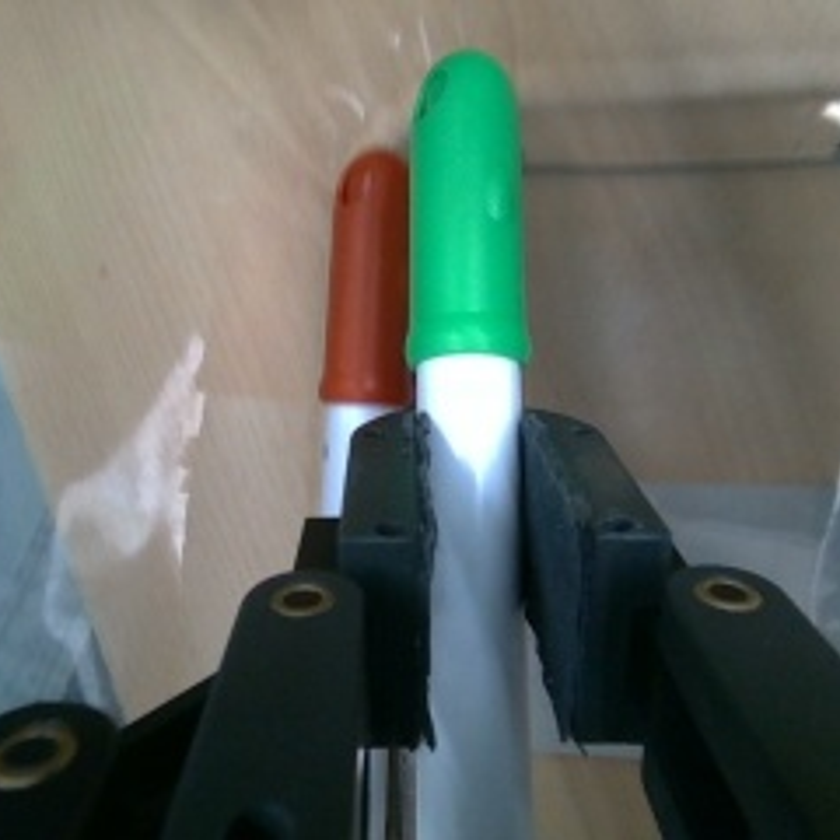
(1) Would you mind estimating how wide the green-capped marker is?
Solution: around 0.6 inches
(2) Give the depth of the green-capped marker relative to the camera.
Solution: around 4.2 inches
